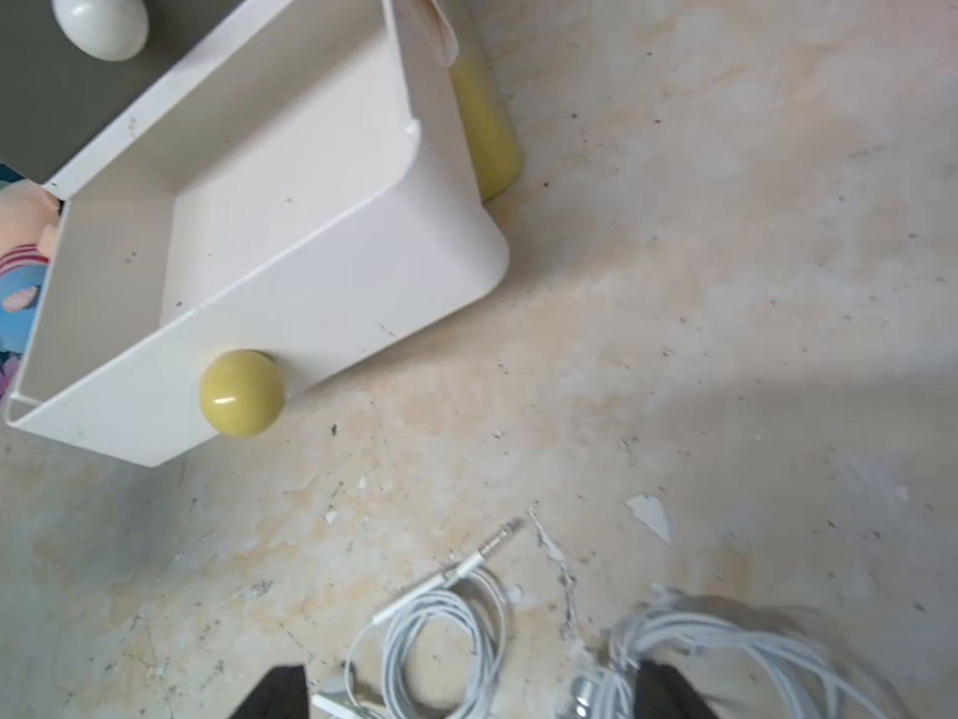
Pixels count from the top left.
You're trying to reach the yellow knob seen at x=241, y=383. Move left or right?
left
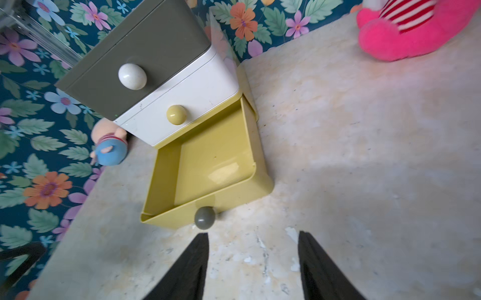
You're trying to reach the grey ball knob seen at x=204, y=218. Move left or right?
left
